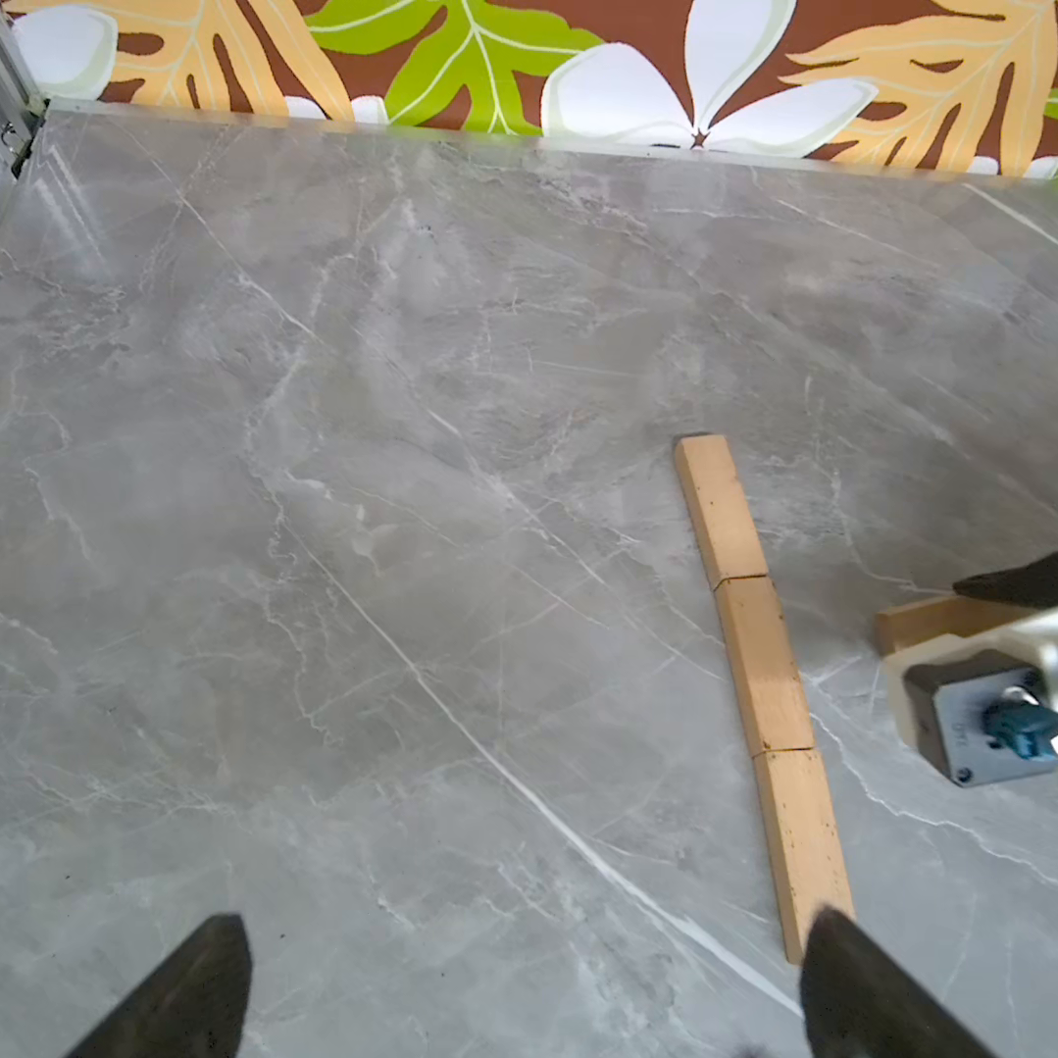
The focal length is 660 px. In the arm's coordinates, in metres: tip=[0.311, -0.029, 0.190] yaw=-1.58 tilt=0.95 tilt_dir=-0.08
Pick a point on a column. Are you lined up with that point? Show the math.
Column: pixel (760, 693)
Where the gripper would land if lowered straight down: (478, 946)
Error right in the picture ≈ 0.120 m
Error up in the picture ≈ 0.091 m
Picture right, in the arm's axes = (cos(yaw), sin(yaw)) = (cos(-1.58), sin(-1.58)) = (-0.009, -1.000)
Picture up, in the arm's axes = (-sin(yaw), cos(yaw)) = (1.000, -0.009)
Move = error right × picture right + error up × picture up = 0.120 × (-0.009, -1.000) + 0.091 × (1.000, -0.009) = (0.090, -0.121) m
Goal = tip + move = (0.311, -0.029) + (0.090, -0.121) = (0.401, -0.150) m
Length of the move = √(0.090² + (-0.121)²) = 0.151 m
Lined up (within 0.02 m)? 0.151 ≥ 0.02, so no
